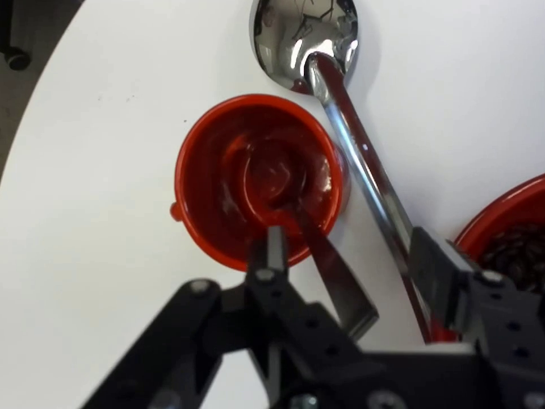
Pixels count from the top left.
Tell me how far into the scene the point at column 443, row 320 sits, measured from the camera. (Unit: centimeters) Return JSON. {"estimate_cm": 13.8}
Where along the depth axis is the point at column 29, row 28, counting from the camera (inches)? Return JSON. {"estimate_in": 48.4}
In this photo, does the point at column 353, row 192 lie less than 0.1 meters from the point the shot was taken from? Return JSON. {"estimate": false}
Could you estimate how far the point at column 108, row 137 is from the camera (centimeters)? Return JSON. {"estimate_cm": 34.3}
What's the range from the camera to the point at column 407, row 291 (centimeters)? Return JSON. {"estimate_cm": 25.7}
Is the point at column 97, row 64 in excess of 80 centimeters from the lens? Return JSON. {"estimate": false}
